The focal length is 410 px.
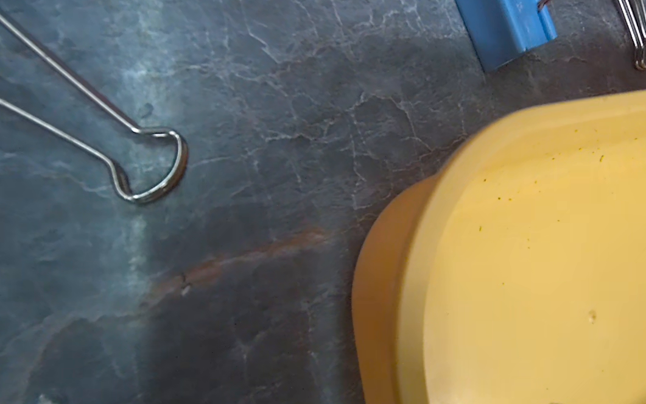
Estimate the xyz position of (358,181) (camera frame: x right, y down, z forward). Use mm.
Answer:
(14, -7, 146)

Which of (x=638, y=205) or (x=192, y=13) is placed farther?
(x=638, y=205)

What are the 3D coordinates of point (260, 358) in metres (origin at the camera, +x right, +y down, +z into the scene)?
(-0.017, 0.045, 0.134)

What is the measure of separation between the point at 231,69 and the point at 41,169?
0.055 m

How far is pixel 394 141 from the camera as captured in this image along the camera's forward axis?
5.94 inches

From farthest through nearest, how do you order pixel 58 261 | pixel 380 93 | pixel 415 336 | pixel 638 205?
pixel 638 205 → pixel 380 93 → pixel 58 261 → pixel 415 336

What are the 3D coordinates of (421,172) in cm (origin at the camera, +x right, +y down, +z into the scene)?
(3.8, -1.1, 15.3)

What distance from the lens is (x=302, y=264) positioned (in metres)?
0.139

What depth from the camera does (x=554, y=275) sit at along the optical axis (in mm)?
164

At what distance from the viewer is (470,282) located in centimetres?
15.3

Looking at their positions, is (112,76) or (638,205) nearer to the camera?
(112,76)

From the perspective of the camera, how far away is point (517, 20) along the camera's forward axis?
142 mm

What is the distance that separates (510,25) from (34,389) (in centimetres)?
17.7

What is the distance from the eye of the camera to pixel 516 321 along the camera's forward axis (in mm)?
157

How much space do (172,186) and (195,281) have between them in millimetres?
27

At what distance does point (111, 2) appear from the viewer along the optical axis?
0.131 m

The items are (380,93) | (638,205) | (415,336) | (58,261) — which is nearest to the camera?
(415,336)

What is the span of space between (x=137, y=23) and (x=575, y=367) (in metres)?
0.204

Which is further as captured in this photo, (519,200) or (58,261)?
(519,200)

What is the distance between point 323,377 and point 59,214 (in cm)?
8.6

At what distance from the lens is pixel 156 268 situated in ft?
0.424

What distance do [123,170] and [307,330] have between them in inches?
2.74

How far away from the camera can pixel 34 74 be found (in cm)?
12.6
